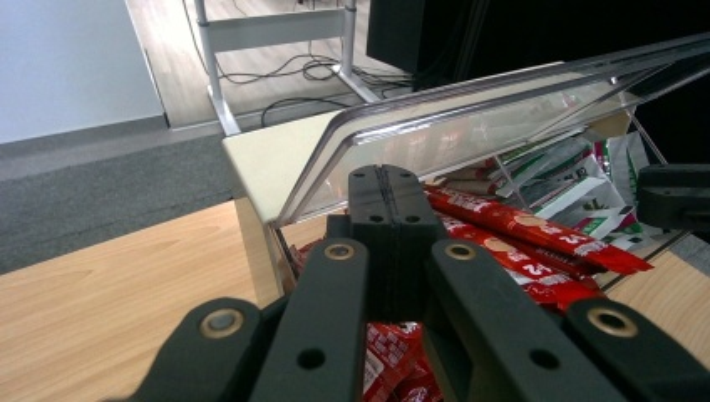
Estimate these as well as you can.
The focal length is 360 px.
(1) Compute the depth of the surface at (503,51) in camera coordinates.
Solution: around 54.1 inches
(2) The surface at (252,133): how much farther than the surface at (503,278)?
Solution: around 4.5 inches
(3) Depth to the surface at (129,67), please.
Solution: around 58.0 inches
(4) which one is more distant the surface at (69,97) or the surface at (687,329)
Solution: the surface at (69,97)
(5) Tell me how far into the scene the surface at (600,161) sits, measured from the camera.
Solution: around 9.3 inches
